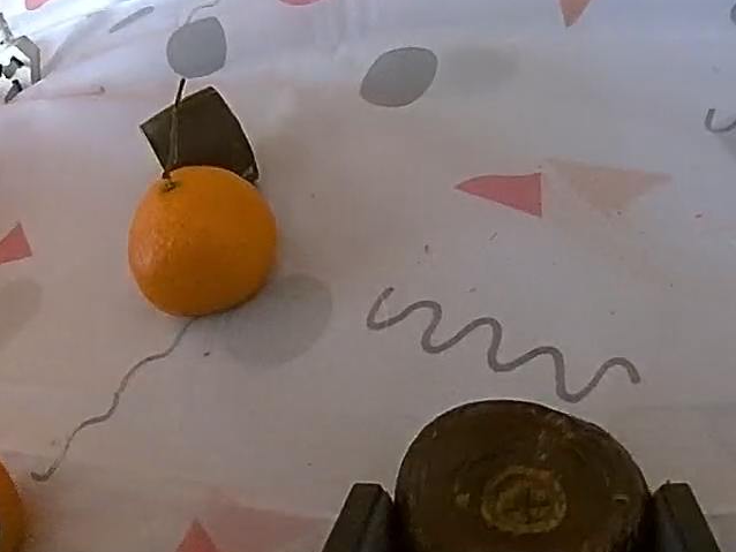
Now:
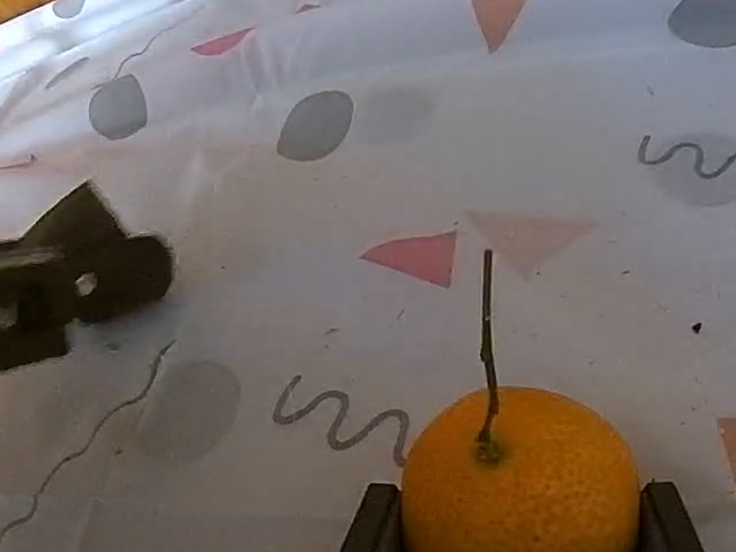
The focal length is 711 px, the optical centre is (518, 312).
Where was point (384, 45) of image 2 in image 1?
[468, 9]
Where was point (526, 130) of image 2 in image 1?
[603, 94]
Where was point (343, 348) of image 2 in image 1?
[436, 264]
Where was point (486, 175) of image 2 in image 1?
[567, 128]
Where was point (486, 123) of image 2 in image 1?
[565, 85]
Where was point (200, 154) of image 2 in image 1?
[282, 94]
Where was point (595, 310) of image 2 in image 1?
[672, 245]
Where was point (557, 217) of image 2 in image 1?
[635, 167]
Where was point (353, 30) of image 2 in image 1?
out of view
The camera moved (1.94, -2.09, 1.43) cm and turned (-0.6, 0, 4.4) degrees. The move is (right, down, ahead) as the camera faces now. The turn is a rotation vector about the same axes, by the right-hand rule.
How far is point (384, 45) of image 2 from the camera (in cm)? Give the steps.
In image 1: (468, 9)
Lens distortion: too large to triangulate
Depth by eye ≈ 23.2 cm
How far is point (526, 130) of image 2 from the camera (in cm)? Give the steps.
In image 1: (603, 94)
Lens distortion: too large to triangulate
Depth by eye ≈ 20.4 cm
